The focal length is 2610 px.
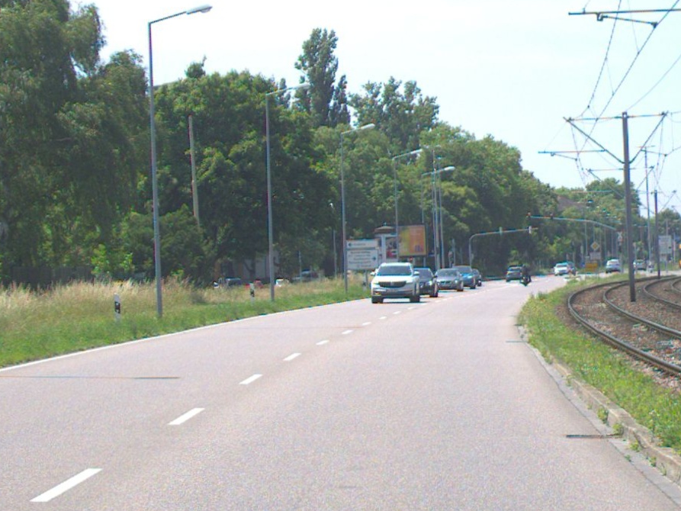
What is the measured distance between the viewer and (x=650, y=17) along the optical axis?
4487cm

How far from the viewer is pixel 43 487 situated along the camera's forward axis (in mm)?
19292

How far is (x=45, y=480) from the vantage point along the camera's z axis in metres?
20.0

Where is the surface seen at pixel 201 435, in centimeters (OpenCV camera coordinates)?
(-136, 175, 2556)

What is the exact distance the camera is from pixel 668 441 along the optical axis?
23.3 metres

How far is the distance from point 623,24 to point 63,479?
1038 inches

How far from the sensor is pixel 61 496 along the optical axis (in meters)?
18.3

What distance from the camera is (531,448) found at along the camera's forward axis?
2420 cm

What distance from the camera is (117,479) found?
65.7ft

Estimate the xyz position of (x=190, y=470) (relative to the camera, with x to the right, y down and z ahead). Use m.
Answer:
(-1.20, 1.71, 20.91)

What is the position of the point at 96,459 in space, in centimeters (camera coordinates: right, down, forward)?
(-204, 170, 2195)

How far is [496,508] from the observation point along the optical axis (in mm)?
17766

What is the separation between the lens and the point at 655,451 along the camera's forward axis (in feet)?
75.7
